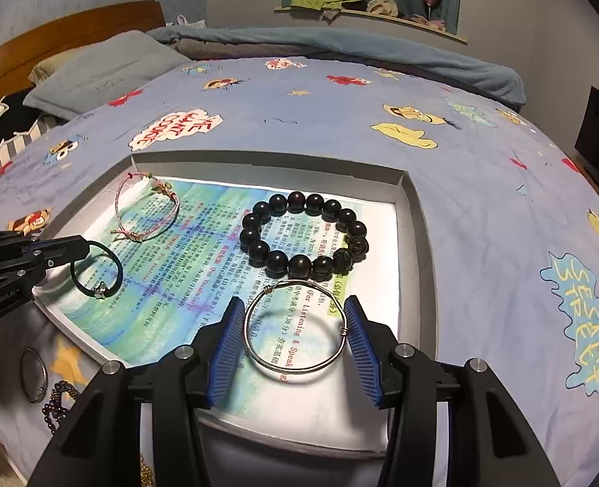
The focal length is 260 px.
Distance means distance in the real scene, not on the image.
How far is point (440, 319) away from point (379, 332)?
0.237 ft

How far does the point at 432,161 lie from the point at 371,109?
0.647 ft

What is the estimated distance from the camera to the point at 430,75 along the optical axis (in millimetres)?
762

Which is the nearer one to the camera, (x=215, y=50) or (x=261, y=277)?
(x=261, y=277)

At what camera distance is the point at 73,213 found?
6.98 inches

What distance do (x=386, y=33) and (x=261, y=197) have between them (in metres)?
2.206

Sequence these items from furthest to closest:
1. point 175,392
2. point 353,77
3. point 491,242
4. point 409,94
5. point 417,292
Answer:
point 353,77
point 409,94
point 491,242
point 417,292
point 175,392

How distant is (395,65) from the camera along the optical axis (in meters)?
0.794

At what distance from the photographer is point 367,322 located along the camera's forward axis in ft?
0.313

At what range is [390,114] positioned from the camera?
1.284ft

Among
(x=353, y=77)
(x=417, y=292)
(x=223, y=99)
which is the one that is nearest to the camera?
(x=417, y=292)

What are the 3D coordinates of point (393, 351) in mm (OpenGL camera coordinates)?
(31, -35, -74)

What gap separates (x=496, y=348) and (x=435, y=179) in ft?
0.608

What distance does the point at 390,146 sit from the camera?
0.292 m

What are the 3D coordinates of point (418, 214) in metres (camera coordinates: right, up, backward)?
(0.077, 0.019, -0.152)

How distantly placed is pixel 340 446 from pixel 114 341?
0.464ft

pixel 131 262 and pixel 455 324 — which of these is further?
pixel 131 262

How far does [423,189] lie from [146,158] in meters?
0.297

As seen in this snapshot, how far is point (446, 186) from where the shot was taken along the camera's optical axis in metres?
0.233

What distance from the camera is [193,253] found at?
174 millimetres

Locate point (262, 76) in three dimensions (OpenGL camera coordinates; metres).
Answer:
(-0.100, 0.469, -0.601)

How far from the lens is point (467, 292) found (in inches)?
5.70

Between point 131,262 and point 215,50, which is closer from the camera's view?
point 131,262
